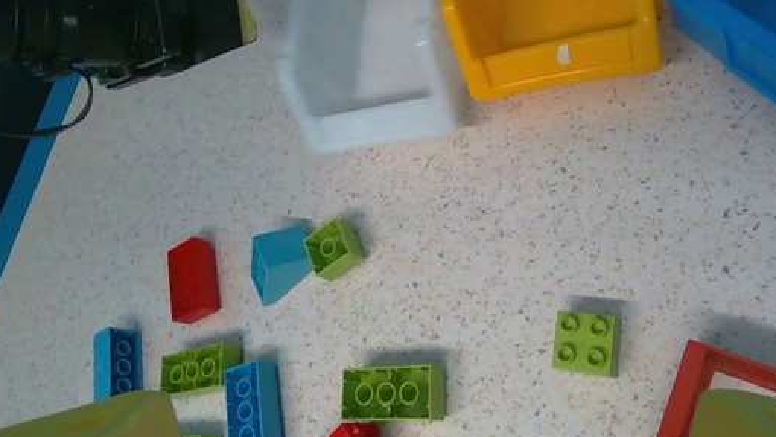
Which of the light blue brick near (254,408) or the green brick near (379,393) does not have the other one to its left, from the camera's view? the light blue brick
Suppose the green brick near (379,393) is pushed on its left side, camera view. Does it slide toward the light blue brick near (254,408)? no
Which would need a smaller patch of clear table to be put down, the white bin near (368,70) or the light blue brick near (254,408)? the light blue brick
Is it a mistake to try to cover the white bin near (368,70) with a cloth cut exactly to the outline of the light blue brick near (254,408)? yes
